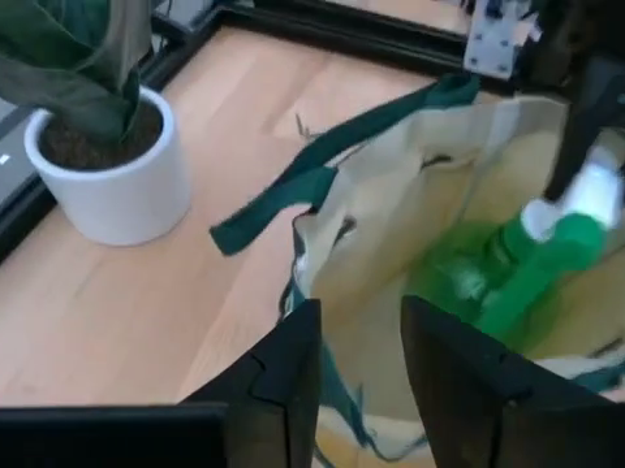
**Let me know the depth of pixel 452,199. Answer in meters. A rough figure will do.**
~0.23 metres

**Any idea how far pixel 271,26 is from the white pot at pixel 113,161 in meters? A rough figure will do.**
~0.29 metres

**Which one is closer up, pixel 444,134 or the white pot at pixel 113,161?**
pixel 444,134

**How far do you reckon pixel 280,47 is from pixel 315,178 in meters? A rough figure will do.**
~0.36 metres

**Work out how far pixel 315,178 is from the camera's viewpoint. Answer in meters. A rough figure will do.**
~0.16 metres

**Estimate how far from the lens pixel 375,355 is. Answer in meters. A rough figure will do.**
~0.26 metres

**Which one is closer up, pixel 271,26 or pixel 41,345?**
pixel 41,345

